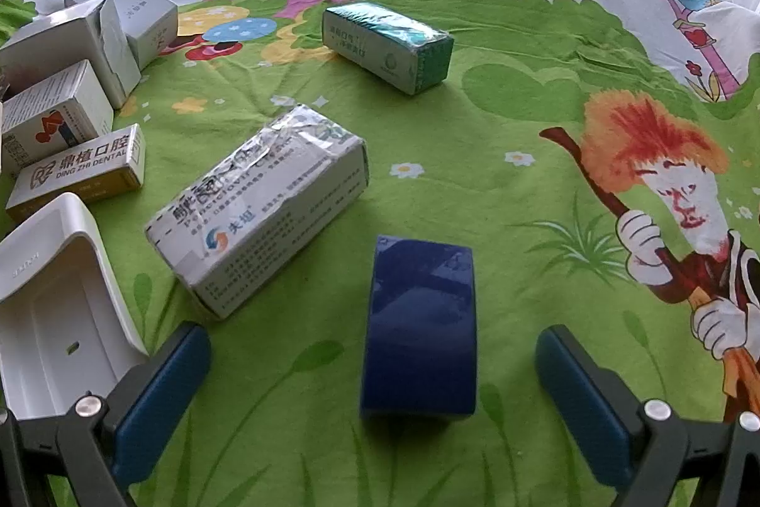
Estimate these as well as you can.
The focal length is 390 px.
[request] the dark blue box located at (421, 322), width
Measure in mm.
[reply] About 28 mm, judging by the image.
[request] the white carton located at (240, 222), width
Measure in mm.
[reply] About 40 mm, judging by the image.
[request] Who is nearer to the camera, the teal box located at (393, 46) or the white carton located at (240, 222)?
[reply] I'd say the white carton.
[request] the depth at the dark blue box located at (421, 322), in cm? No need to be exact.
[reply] The dark blue box located at (421, 322) sits about 9 cm away.
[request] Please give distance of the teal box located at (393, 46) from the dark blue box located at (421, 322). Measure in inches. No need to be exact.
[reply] Around 5 in, point to point.
